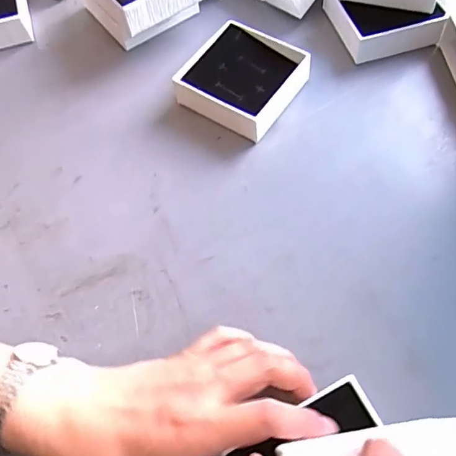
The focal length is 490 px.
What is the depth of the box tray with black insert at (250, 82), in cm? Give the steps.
Endpoints: (195, 53), (290, 103)
Real span ≈ 9.6 cm
Span in the image = √((290 − 195)² + (103 − 53)²) = 107 px
Depth = focal length × real span / span in the image = 490 × 9.6 / 107 = 44.0 cm
